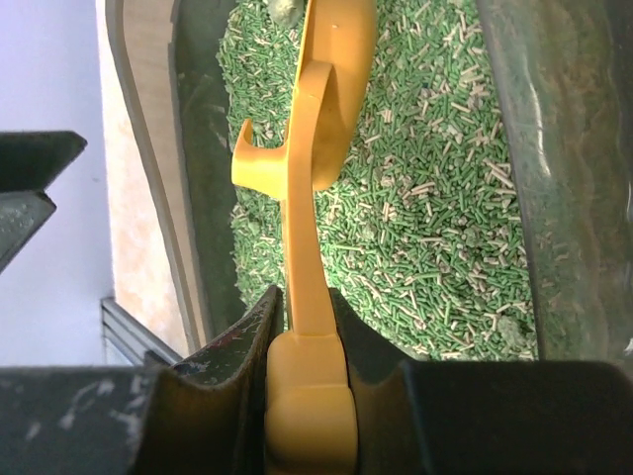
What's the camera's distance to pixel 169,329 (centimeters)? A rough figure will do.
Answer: It's roughly 49 cm from the lens.
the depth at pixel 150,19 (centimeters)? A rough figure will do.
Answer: Roughly 24 cm from the viewpoint.
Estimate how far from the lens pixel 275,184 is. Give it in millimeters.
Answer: About 137 mm from the camera.
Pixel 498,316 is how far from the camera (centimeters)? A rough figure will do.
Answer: Close to 17 cm.
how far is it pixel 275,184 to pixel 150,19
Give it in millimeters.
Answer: 183 mm
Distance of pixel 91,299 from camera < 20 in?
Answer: No.
